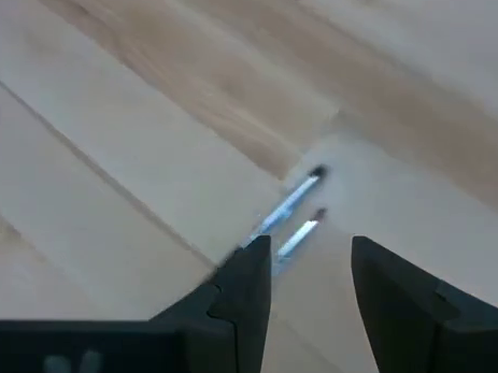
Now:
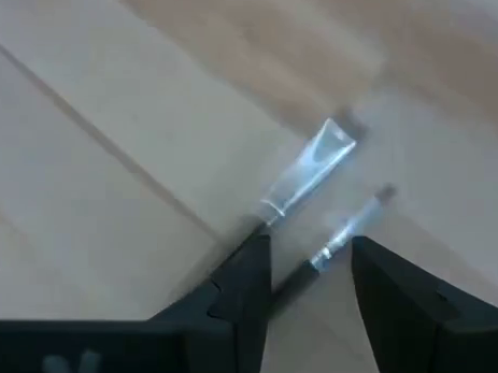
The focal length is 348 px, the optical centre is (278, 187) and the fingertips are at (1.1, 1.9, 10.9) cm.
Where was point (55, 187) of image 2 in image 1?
[70, 215]
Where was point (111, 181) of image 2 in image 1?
[117, 211]
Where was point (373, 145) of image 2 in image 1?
[332, 181]
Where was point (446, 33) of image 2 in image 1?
[385, 86]
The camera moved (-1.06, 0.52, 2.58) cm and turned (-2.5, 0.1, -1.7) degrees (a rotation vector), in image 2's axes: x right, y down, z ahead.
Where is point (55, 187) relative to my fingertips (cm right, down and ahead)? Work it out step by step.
Match in image 1: (70, 215)
Lens distortion: small
Without the rotation = (70, 215) rotated by (2.5, -0.1, 1.7) degrees = (69, 194)
Shift in x = 69 - 55 = 14 px
Pixels from centre = 69 - 278 = -209 px
Depth = (focal length × move right - pixels from centre × move ahead) / shift = (348 × (-1.06) - (-209) × 2.58) / 14 = (-368.88 - (-539.22)) / 14 = 170.34 / 14 = 12.2 cm
Right of the camera = (x - centre x) × depth / focal length = (55 - 278) × 12.2 / 348 = -7.8 cm
Down from the camera = (y - centre y) × depth / focal length = (187 - 187) × 12.2 / 348 = 0.0 cm
Offset = (right, down, depth) - fingertips = (-7.8, 0.0, 12.2) - (1.1, 1.9, 10.9) = (-8.9, -1.9, 1.3) cm
Between the fingers? no
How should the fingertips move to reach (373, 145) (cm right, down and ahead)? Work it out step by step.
Match in image 1: (332, 181)
Lens distortion: small
Without the rotation = (332, 181) rotated by (2.5, -0.1, 1.7) degrees = (332, 167)
Shift in x = 332 - 373 = -41 px
Pixels from centre = 332 - 278 = 54 px
Depth = (focal length × move right - pixels from centre × move ahead) / shift = (348 × (-1.06) - 54 × 2.58) / (-41) = (-368.88 - 139.32) / (-41) = -508.2 / (-41) = 12.4 cm
Right of the camera = (x - centre x) × depth / focal length = (373 - 278) × 12.4 / 348 = 3.4 cm
Down from the camera = (y - centre y) × depth / focal length = (145 - 187) × 12.4 / 348 = -1.5 cm
Offset = (right, down, depth) - fingertips = (3.4, -1.5, 12.4) - (1.1, 1.9, 10.9) = (2.3, -3.4, 1.5) cm
Between the fingers? no
